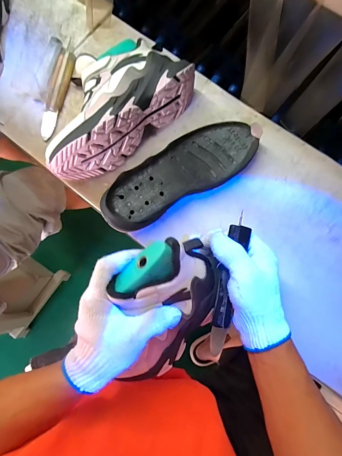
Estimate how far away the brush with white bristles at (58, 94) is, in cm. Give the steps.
Opposite edges: (69, 51), (43, 139)
True span ≈ 15.8 cm
Span in the image = sqrt((69 - 43)^2 + (139 - 51)^2) = 92 px
Focal length ≈ 290 px
Distance = focal length * true span / span in the image = 290 * 15.8 / 92 = 49.8 cm
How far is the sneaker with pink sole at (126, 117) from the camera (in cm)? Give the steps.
Opposite edges: (48, 169), (193, 65)
True span ≈ 27.2 cm
Span in the image = sqrt((193 - 48)^2 + (169 - 65)^2) = 178 px
Distance = focal length * true span / span in the image = 290 * 27.2 / 178 = 44.3 cm
